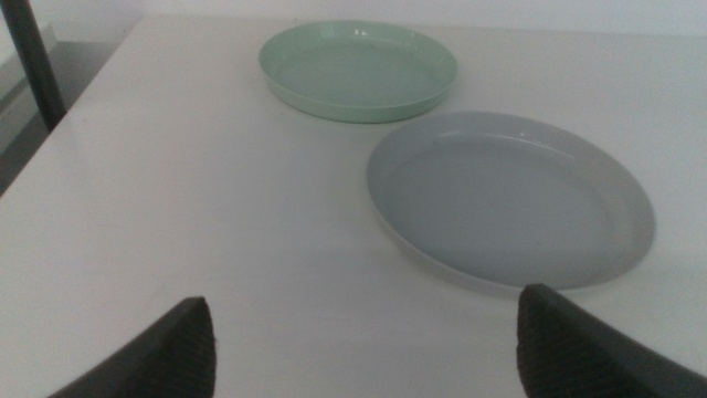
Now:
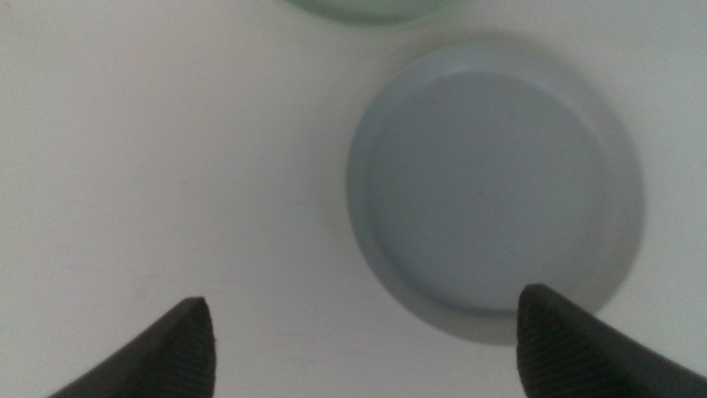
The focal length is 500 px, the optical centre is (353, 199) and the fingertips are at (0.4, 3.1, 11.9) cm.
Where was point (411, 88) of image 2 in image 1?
[410, 144]
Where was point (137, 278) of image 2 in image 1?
[161, 275]
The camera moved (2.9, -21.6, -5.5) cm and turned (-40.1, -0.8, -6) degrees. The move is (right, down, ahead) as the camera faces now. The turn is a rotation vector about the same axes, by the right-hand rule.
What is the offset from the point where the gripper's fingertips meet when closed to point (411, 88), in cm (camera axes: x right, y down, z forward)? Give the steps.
Same point in image 1: (410, 144)
Lens distortion: small
Without the rotation = (410, 144) rotated by (40.1, 0.8, 6) degrees = (476, -314)
Parallax in y = -314 - 88 = -402 px
Pixels from centre = -314 - 199 = -513 px
Depth = (focal length * move down - pixels from centre * move ahead) / parallax = (500 * (-21.6) - (-513) * (-5.5)) / (-402) = (-10800 - 2821.5) / (-402) = -13621.5 / (-402) = 33.9 cm
Right of the camera = (x - centre x) * depth / focal length = (411 - 353) * 33.9 / 500 = 3.9 cm
Down from the camera = (y - centre y) * depth / focal length = (88 - 199) * 33.9 / 500 = -7.5 cm
Offset = (right, down, depth) - fingertips = (3.9, -7.5, 33.9) - (0.4, 3.1, 11.9) = (3.5, -10.6, 22.0) cm
Would closing now pinch that exact spot? no
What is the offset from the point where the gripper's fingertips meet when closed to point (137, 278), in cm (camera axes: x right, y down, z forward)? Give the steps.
Same point in image 1: (161, 275)
Lens distortion: small
Without the rotation = (161, 275) rotated by (40.1, 0.8, 6) degrees = (149, -132)
Parallax in y = -132 - 278 = -410 px
Pixels from centre = -132 - 199 = -331 px
Depth = (focal length * move down - pixels from centre * move ahead) / parallax = (500 * (-21.6) - (-331) * (-5.5)) / (-410) = (-10800 - 1820.5) / (-410) = -12620.5 / (-410) = 30.8 cm
Right of the camera = (x - centre x) * depth / focal length = (137 - 353) * 30.8 / 500 = -13.3 cm
Down from the camera = (y - centre y) * depth / focal length = (278 - 199) * 30.8 / 500 = 4.9 cm
Offset = (right, down, depth) - fingertips = (-13.3, 4.9, 30.8) - (0.4, 3.1, 11.9) = (-13.7, 1.8, 18.9) cm
Would closing now pinch that exact spot? no
